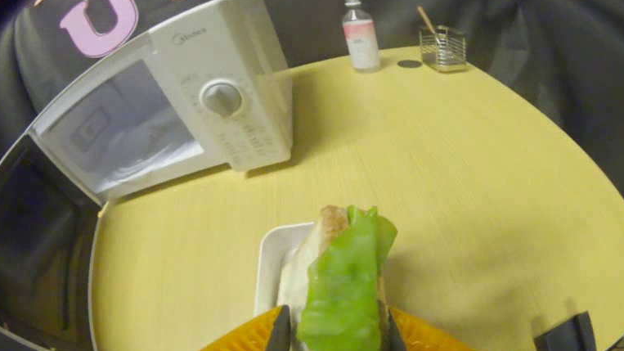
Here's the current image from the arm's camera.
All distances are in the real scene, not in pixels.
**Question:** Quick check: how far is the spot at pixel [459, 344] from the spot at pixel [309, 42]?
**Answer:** Measured point to point, the spot at pixel [459, 344] and the spot at pixel [309, 42] are 678 millimeters apart.

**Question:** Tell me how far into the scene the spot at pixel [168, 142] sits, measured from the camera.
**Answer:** The spot at pixel [168, 142] appears at a camera distance of 386 millimeters.

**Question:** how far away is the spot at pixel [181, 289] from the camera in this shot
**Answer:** The depth at the spot at pixel [181, 289] is 249 millimeters.

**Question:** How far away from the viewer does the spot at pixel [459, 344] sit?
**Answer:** The range from the camera to the spot at pixel [459, 344] is 79 millimeters.

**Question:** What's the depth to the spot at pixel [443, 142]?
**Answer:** The spot at pixel [443, 142] has a depth from the camera of 309 millimeters.

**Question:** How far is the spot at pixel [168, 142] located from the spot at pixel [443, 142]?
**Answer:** The 3D distance between the spot at pixel [168, 142] and the spot at pixel [443, 142] comes to 414 millimeters.

